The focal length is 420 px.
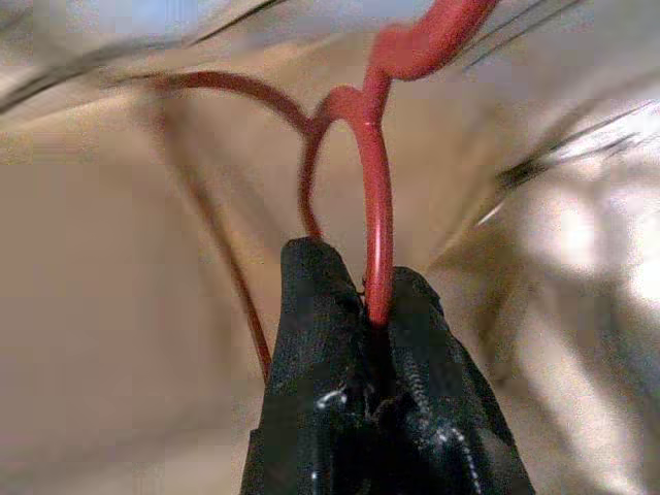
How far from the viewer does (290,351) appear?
6.4cm

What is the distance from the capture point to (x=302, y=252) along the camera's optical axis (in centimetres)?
8.4

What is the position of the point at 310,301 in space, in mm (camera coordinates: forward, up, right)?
(70, -9, -3)

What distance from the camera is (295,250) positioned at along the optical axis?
3.38 inches

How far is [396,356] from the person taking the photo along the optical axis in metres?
0.065

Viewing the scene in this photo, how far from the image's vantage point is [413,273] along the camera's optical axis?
85 mm

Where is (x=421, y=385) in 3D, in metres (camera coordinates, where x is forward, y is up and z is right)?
(0.060, -0.020, 0.013)

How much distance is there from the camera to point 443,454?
0.055 meters

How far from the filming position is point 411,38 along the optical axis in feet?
0.199

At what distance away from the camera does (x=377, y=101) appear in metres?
0.074

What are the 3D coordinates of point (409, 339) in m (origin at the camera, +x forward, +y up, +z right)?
(0.066, -0.015, 0.012)

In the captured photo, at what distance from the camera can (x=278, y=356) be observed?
6.5 centimetres
